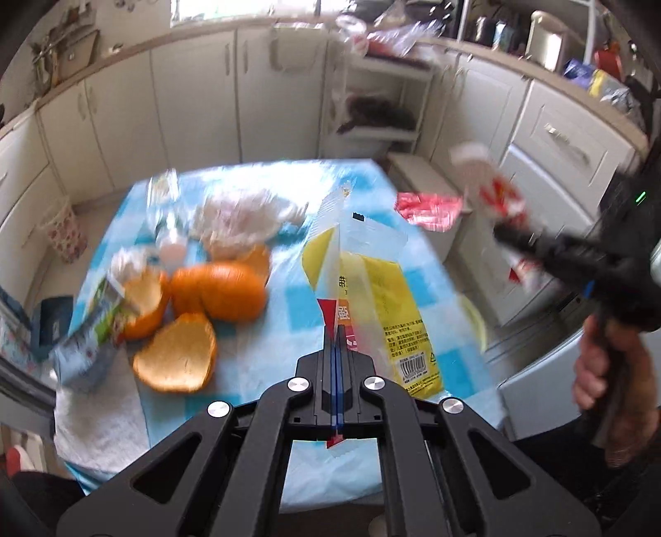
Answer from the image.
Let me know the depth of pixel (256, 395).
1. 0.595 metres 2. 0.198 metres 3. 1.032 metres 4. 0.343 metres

2.

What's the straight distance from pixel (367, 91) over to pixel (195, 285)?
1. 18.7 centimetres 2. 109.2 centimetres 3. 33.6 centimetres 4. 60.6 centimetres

2.

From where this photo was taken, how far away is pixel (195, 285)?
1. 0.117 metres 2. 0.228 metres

2.

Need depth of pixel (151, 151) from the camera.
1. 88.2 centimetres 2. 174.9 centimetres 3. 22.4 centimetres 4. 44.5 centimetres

1.

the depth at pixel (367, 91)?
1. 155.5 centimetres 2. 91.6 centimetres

2.

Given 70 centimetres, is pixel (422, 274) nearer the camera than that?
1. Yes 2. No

1.

